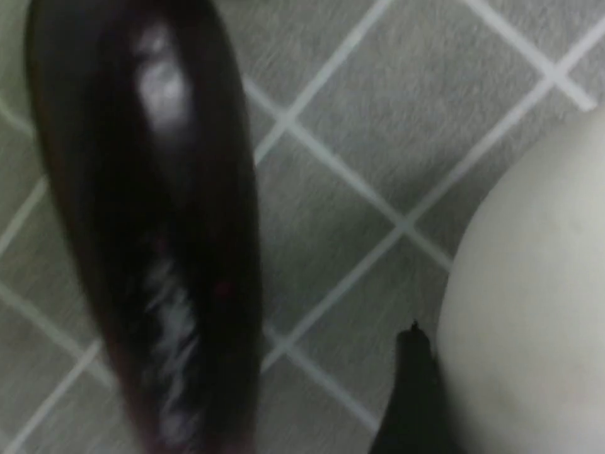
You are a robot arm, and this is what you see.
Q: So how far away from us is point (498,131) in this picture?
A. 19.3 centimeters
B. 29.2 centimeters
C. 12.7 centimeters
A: C
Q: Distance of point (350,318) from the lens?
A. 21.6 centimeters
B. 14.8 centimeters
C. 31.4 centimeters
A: B
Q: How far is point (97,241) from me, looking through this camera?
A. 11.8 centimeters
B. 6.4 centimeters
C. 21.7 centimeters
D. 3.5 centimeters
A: A
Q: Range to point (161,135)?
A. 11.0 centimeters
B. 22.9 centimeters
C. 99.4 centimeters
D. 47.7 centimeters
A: A
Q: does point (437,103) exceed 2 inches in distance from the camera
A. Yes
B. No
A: A
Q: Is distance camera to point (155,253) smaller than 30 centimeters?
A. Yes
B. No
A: A
